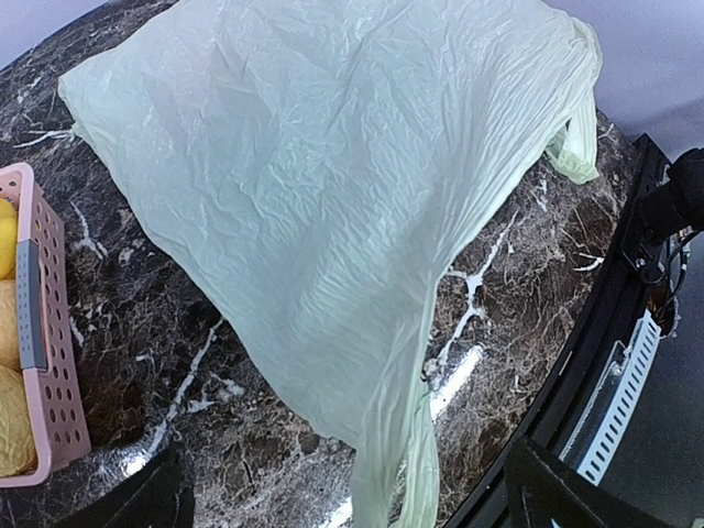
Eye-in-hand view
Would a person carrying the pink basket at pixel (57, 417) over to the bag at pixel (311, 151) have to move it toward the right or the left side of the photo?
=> Right
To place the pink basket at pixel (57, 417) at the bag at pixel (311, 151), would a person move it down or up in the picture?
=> Up
